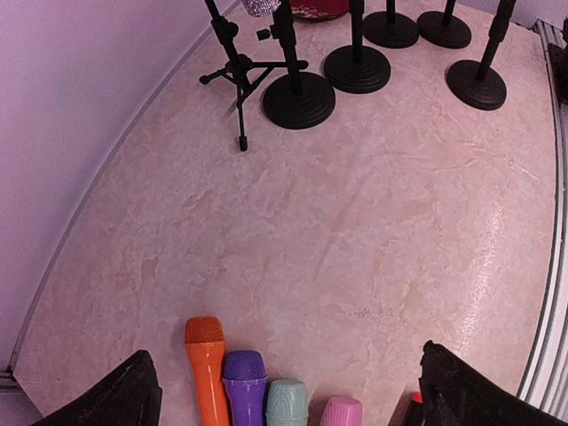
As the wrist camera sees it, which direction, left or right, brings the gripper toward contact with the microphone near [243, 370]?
left

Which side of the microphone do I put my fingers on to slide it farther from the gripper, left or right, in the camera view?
right

